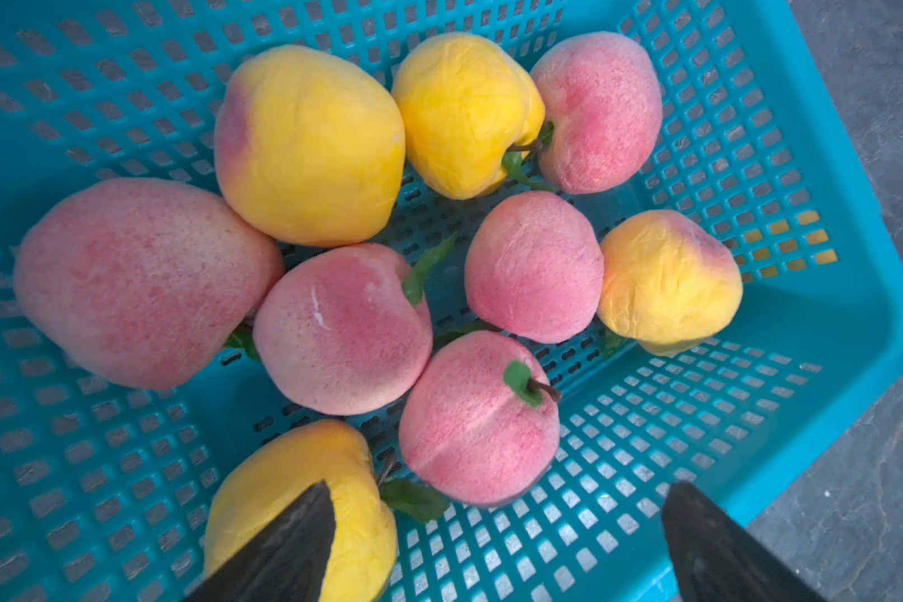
**Question:** From the jaws, how far left or right is the teal basket located at (108, 42)? Tell me briefly.
**Answer:** Approximately 13.2 cm to the left.

**Question:** How far is the fingertip position from the pink peach located at (596, 79)? Tell me briefly.
**Answer:** The pink peach located at (596, 79) is 17.6 cm away.

**Question:** Up-down offset from the TCP line to the teal basket located at (108, 42), per the wrist camera? Tell me briefly.
**Answer:** Move 10.0 cm up.

**Question:** Along the approach vector, what's the offset from the TCP to the teal basket located at (108, 42)? Tell me briefly.
**Answer:** 8.6 cm or so.

